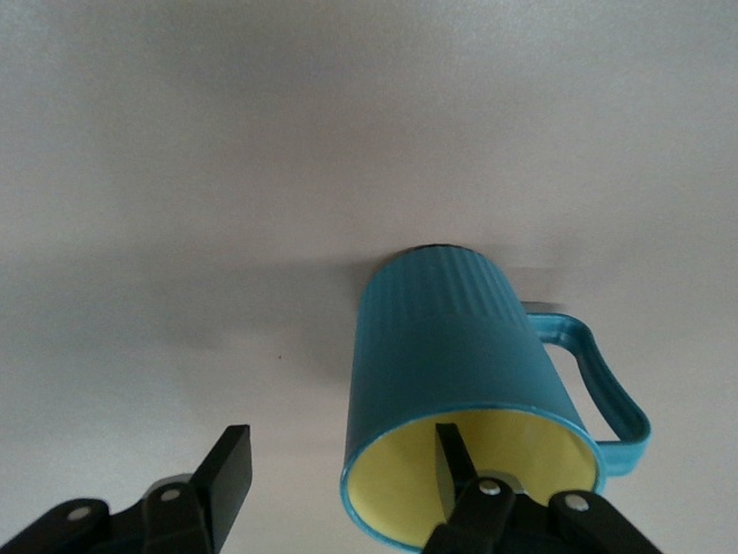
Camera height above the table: 7.0 in.
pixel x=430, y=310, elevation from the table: 1.8 in.
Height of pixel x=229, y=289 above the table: 0.0 in.
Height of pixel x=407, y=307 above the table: 1.6 in.
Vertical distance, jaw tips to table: 2.7 in.
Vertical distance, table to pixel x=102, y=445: 0.0 in.
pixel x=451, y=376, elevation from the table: 3.2 in.
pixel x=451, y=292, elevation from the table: 1.4 in.
